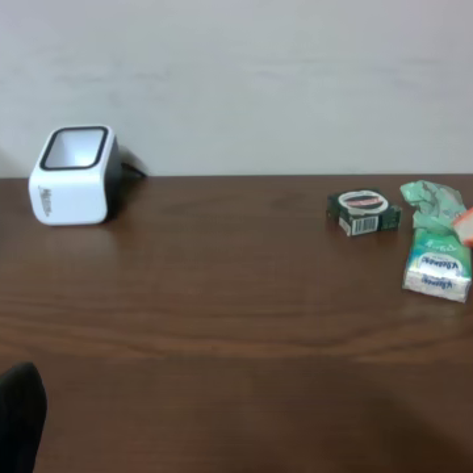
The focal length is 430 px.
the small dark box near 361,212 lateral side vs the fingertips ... right
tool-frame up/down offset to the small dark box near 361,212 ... down 96 mm
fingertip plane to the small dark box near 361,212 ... 355 mm
